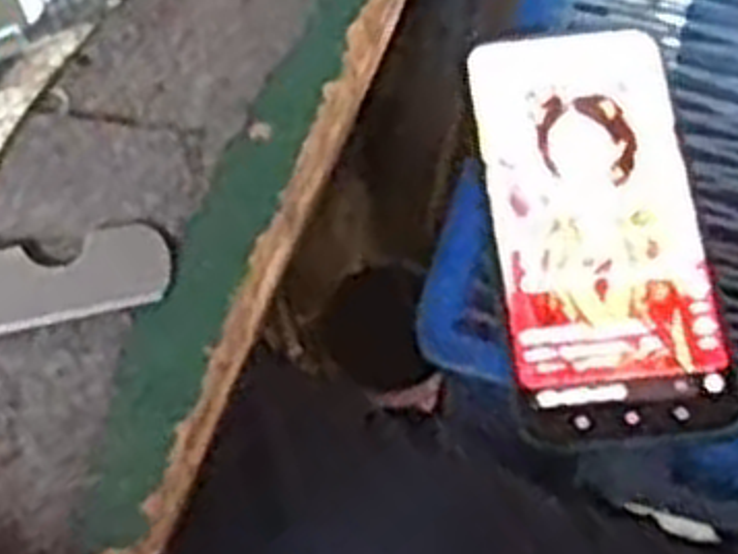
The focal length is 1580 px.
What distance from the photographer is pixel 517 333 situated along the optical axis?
1.806 ft

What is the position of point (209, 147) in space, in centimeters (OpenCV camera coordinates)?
(-3.9, -3.1, 38.4)

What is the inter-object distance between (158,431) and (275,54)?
0.102 m

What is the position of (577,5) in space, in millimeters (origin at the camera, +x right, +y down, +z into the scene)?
(102, -133, 775)

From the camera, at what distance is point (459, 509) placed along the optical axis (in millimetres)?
496

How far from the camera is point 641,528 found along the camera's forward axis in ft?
1.724

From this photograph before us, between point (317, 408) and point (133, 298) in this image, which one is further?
point (317, 408)

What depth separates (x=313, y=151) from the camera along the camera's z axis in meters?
0.391

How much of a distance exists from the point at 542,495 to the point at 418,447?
0.144 ft

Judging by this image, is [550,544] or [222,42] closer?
[222,42]

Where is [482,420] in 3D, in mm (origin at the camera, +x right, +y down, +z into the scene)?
(36, 46, 526)

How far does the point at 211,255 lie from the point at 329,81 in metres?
0.057

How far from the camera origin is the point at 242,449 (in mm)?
468

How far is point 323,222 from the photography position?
81.9 cm

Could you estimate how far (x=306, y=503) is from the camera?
0.471 metres

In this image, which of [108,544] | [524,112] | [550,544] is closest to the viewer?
[108,544]

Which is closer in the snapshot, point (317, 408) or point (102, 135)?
point (102, 135)

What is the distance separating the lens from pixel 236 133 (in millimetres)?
387

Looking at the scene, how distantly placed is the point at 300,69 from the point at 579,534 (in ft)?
0.639

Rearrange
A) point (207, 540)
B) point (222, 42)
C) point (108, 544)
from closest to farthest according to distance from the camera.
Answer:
1. point (108, 544)
2. point (222, 42)
3. point (207, 540)

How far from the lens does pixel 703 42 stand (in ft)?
2.539

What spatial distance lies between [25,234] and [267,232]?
0.189ft

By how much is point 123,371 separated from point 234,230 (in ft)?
0.143
